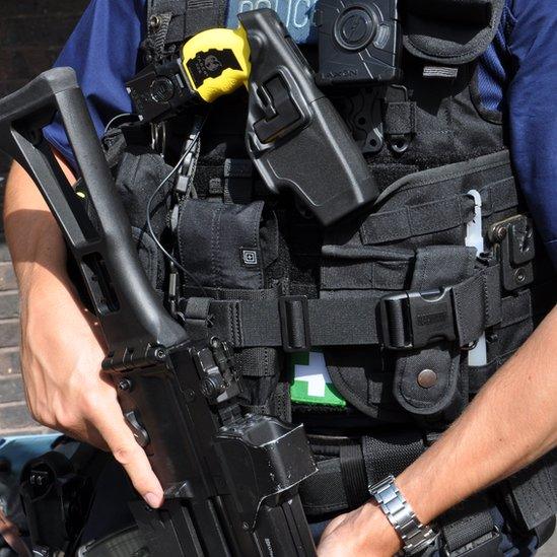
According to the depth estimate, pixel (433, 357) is 41.4 inches from the camera.
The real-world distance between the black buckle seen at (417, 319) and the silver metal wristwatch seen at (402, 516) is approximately 6.3 inches.
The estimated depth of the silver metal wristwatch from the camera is 40.0 inches.
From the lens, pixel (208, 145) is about 44.3 inches away.
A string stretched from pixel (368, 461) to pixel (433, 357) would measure 4.3 inches.
